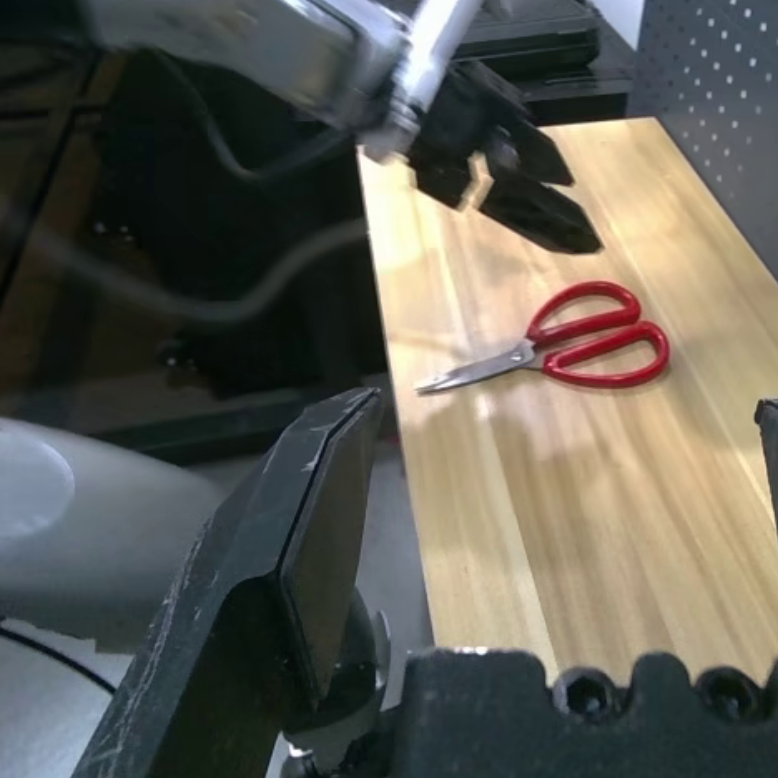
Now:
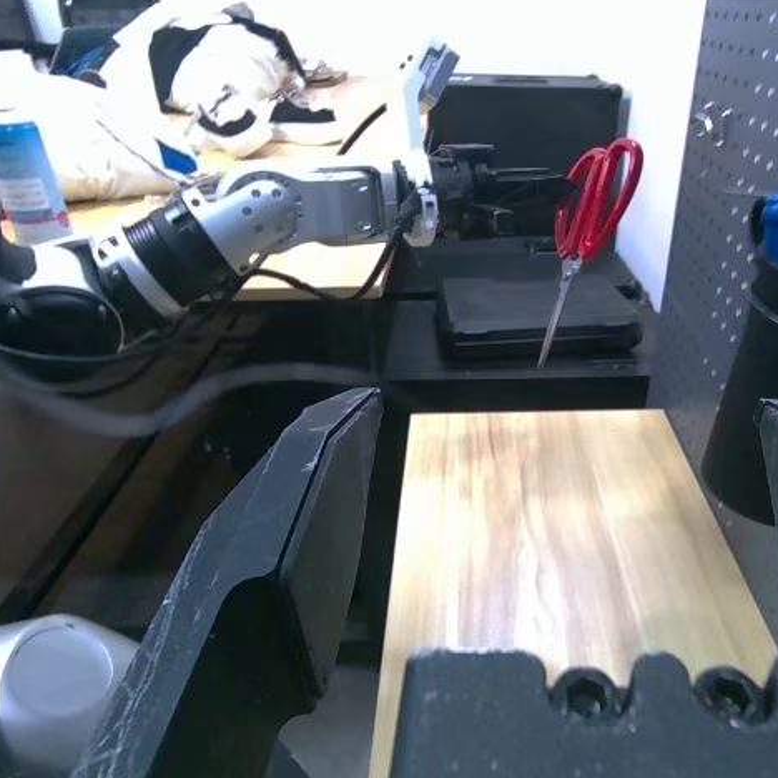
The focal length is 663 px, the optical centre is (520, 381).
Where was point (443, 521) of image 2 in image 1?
[431, 262]
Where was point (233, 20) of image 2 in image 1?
out of view
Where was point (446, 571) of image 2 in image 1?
[450, 315]
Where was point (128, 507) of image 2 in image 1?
[25, 316]
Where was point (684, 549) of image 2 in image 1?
[712, 264]
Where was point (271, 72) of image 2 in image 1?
out of view
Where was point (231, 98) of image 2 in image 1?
out of view
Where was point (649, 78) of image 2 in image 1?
out of view
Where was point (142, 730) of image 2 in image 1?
on the gripper
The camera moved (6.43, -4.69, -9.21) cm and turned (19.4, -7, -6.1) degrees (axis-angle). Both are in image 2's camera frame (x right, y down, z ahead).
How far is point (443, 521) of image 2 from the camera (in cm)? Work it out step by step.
Same point in image 1: (431, 262)
Lens distortion: small
With the camera's turn undone = (431, 262) rotated by (-19.4, 7, 6.1) degrees = (514, 484)
Disparity in x = 514 - 443 = 71 px
Pixels from centre = 514 - 520 = -6 px
Depth = (focal length * move right - pixels from centre * move ahead) / disparity = (663 * 6.43 - (-6) * (-9.21)) / 71 = (4263.09 - 55.26) / 71 = 4207.83 / 71 = 59.3 cm
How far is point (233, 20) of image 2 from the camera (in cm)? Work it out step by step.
Same point in image 1: out of view, so can't triangulate
Depth: about 173.9 cm
